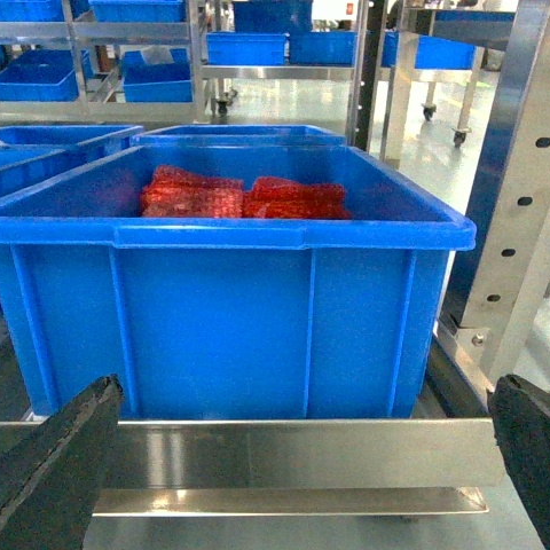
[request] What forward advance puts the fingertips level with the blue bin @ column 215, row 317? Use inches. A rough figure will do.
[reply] 8 inches
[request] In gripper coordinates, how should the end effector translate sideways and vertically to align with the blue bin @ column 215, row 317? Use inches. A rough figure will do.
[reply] Left 2 inches / down 5 inches
